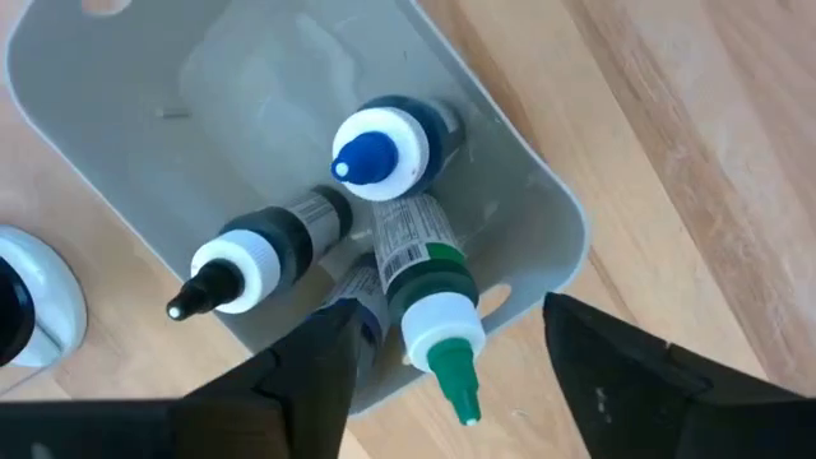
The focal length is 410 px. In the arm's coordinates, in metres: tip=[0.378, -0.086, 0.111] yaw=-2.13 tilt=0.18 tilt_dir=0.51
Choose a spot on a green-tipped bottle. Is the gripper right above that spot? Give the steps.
Green-tipped bottle: at (432, 300)
Going straight down, the gripper lands at: (454, 278)
Offset right in the picture ≈ -0.006 m
Offset up in the picture ≈ -0.004 m
Picture right, in the arm's axes = (cos(yaw), sin(yaw)) = (cos(-2.13), sin(-2.13)) = (-0.531, -0.848)
Picture up, in the arm's axes = (-sin(yaw), cos(yaw)) = (0.848, -0.531)
Move = offset right · picture right + offset up · picture up = -0.006 · (-0.531, -0.848) + (-0.004) · (0.848, -0.531) = (0.000, 0.007) m
Target = tip + move = (0.378, -0.086) + (0.000, 0.007) = (0.378, -0.079) m
Distance to move = √(0.000² + 0.007²) = 0.007 m
Lined up (within 0.02 m)? 0.007 < 0.02, so yes
